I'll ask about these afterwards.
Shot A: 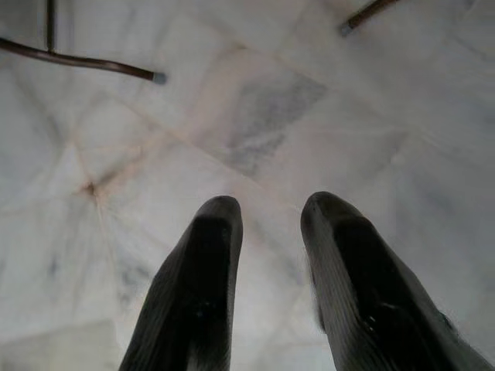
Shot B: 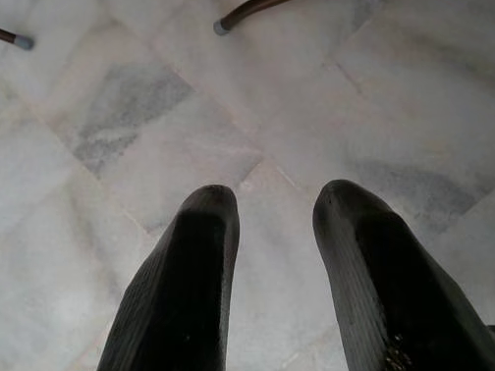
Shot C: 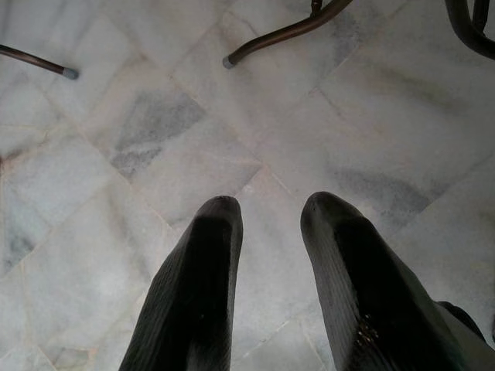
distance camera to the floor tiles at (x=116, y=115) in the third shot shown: 79.2 cm
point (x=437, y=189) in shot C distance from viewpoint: 60.5 cm
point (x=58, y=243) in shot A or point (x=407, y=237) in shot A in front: point (x=407, y=237) in shot A
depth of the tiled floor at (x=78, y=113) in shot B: 79.6 cm
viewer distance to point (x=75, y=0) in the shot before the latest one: 82.6 cm
